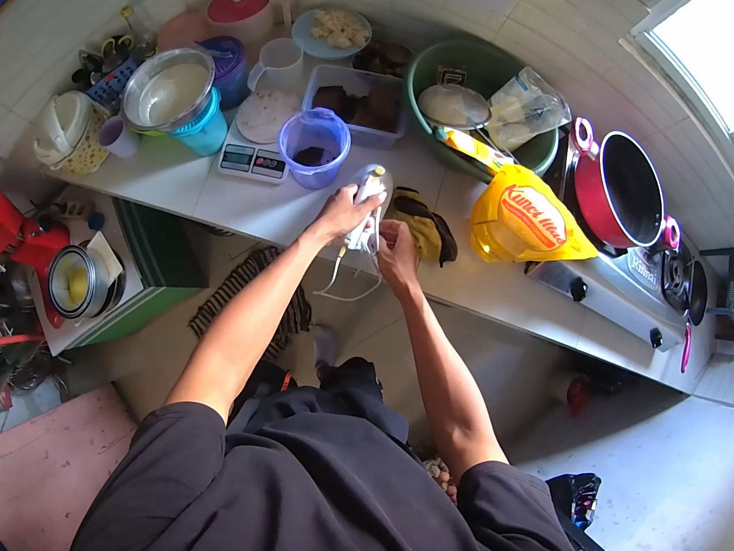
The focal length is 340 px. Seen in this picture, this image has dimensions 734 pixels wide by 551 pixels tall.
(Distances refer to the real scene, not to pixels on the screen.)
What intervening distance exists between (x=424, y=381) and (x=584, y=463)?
3.938ft

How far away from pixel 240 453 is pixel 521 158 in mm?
761

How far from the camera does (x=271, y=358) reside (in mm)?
1333

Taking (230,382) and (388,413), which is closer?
(230,382)

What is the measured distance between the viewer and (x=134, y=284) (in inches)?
29.26

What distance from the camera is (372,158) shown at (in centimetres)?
69.2

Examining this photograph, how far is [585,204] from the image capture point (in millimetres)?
589

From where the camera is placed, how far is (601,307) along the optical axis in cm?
70.2

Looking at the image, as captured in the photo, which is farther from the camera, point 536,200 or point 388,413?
point 388,413

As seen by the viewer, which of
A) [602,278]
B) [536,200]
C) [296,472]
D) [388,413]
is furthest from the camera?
[602,278]

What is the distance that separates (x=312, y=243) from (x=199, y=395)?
26.3 cm

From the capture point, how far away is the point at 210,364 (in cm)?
29.9

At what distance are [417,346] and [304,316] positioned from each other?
3.109ft

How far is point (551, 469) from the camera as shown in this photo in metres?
1.07

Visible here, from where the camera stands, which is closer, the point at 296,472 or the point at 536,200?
the point at 296,472

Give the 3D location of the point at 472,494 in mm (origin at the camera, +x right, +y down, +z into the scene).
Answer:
(112, 221, 275)

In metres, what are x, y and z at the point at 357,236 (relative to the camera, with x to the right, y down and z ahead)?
(-0.016, -0.066, 0.571)

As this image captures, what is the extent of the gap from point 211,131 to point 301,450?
23.69 inches

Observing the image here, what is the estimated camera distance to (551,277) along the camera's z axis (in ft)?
2.25

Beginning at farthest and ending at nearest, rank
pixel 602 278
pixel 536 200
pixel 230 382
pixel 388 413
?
pixel 602 278
pixel 388 413
pixel 536 200
pixel 230 382

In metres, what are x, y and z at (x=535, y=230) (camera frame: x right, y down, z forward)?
(0.310, -0.084, 0.556)

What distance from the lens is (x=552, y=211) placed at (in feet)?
1.62

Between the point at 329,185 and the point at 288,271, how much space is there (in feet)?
1.06
